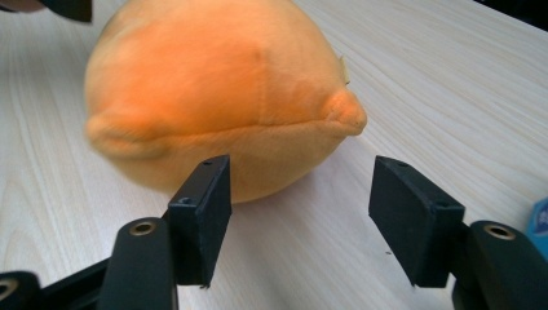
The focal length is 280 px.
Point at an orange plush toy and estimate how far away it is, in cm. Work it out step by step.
Location: (216, 80)
Edges: (87, 101), (357, 101)
Size in the image = 357 - 87 = 270 px
Actual size ~ 11.6 cm
Depth = focal length * actual size / size in the image = 280 * 11.6 / 270 = 12.0 cm
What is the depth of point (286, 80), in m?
0.118
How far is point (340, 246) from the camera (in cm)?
16.1
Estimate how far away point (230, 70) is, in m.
0.115
